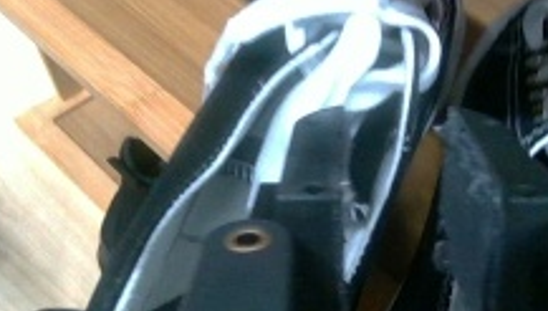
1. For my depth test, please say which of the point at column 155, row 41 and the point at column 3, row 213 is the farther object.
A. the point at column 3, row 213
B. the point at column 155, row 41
A. the point at column 3, row 213
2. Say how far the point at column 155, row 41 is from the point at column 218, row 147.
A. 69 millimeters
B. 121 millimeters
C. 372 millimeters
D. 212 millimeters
B. 121 millimeters
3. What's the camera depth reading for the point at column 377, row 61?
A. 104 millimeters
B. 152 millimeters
B. 152 millimeters
